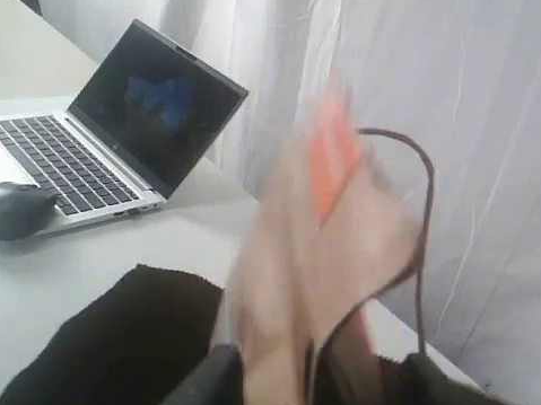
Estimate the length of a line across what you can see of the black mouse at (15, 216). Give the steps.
Actual size ~ 6.9 cm
Endpoints: (11, 239), (21, 184)
Apparent size = sqrt((21 - 11)**2 + (239 - 184)**2) = 56 px
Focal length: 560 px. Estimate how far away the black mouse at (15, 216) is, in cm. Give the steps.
Distance = focal length * actual size / apparent size = 560 * 6.9 / 56 = 69.0 cm
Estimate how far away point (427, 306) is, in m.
0.787
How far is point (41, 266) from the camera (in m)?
0.663
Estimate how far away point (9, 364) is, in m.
0.538
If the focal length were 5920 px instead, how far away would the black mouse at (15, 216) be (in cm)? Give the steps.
Distance = focal length * actual size / apparent size = 5920 * 6.9 / 56 = 729.4 cm
